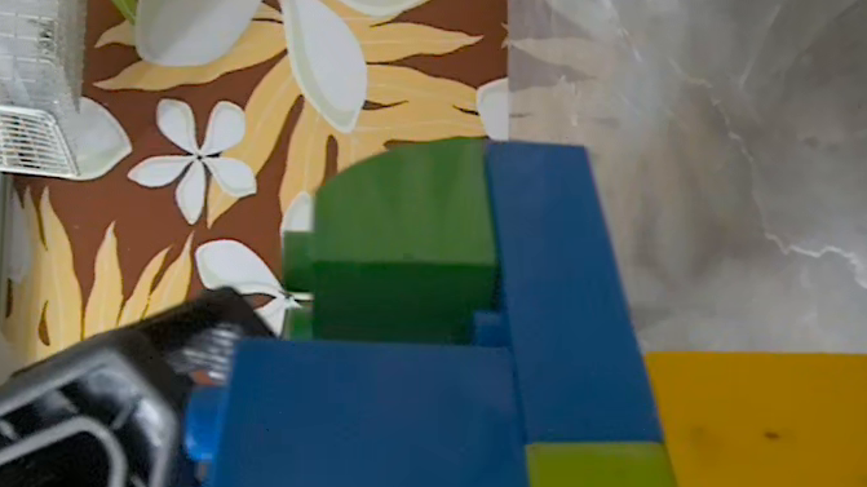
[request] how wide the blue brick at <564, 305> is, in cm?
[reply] Roughly 1.9 centimeters.
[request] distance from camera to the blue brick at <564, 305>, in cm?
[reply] Roughly 13.1 centimeters.
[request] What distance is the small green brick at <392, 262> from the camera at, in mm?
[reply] Roughly 134 millimeters.
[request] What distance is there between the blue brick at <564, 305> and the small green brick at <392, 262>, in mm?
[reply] Roughly 27 millimeters.
